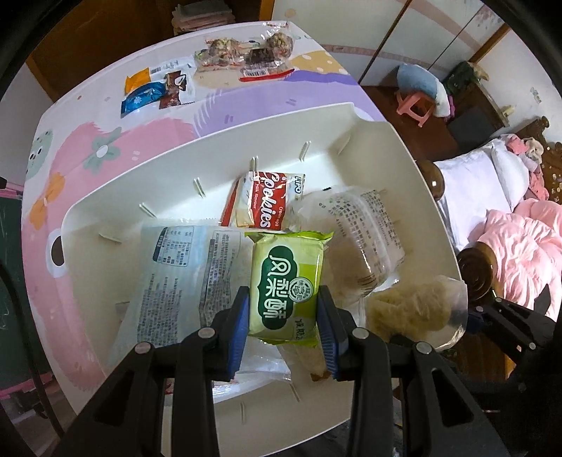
<question>How much distance lies between the pale blue printed pack located at 183,274 and the green snack packet located at 286,281, point to point?</question>
<answer>8.8 centimetres</answer>
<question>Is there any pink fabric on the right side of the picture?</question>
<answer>Yes, there is pink fabric on the right side.</answer>
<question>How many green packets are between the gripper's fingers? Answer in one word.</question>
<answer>One</answer>
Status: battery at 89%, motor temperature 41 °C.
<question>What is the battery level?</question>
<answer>The battery level is 89%.</answer>
<question>What distance separates the green snack packet located at 286,281 from the camera?</question>
<answer>11.1 centimetres</answer>
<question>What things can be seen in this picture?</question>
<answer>There is a white bin holding several packets, a patterned table with more packets on it, a black gripper, and pink and white bedding.</answer>
